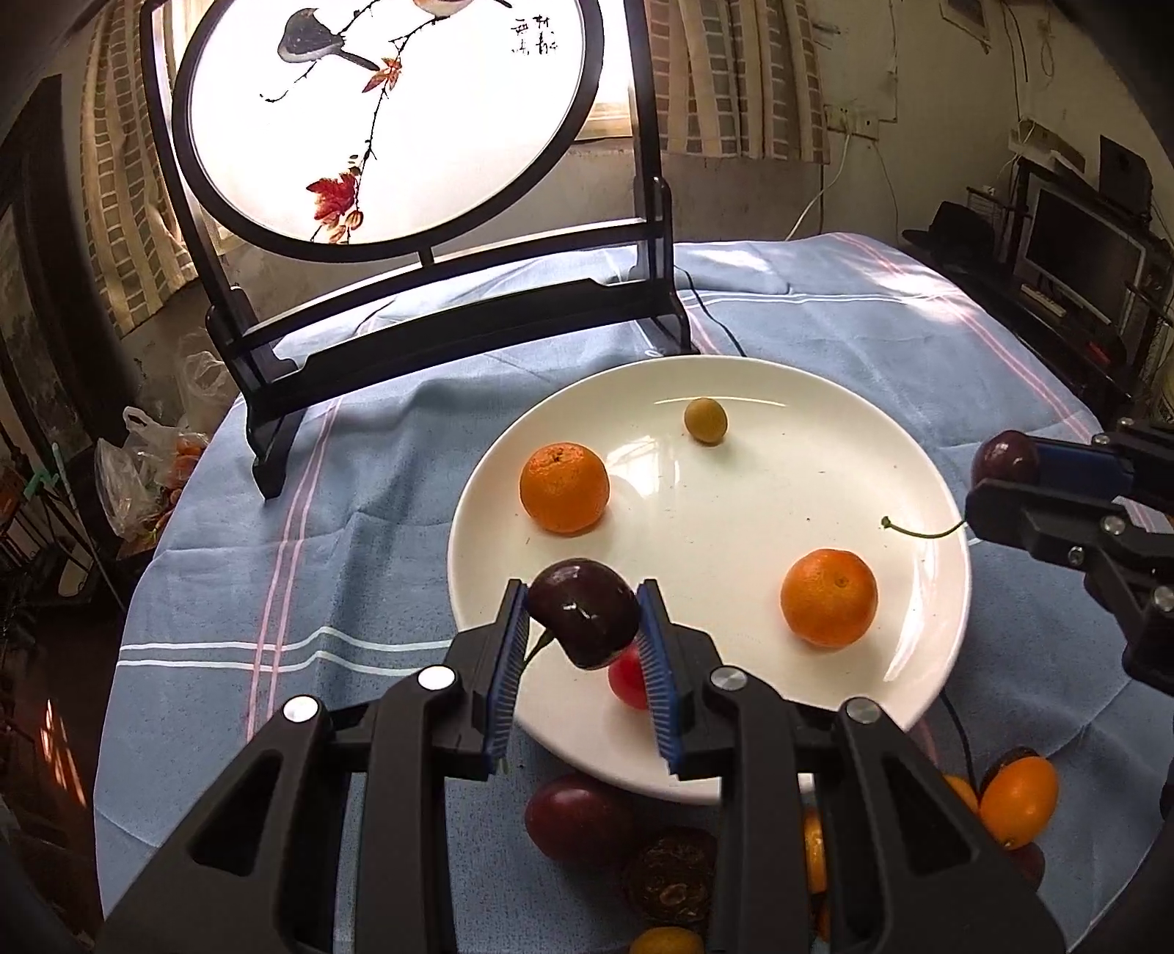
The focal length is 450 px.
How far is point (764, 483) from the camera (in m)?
0.238
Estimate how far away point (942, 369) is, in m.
0.304
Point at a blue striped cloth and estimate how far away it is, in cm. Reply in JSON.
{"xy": [315, 591], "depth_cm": 22.0}
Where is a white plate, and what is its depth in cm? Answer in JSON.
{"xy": [808, 468], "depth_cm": 24.0}
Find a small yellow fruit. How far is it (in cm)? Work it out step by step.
Location: (706, 422)
Opposite edges: (705, 398), (705, 443)
Apparent size = 443 - 398 = 45 px
Physical size: about 2.7 cm
Depth = focal length * physical size / apparent size = 450 * 2.7 / 45 = 27.0 cm
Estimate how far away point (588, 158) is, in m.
0.790
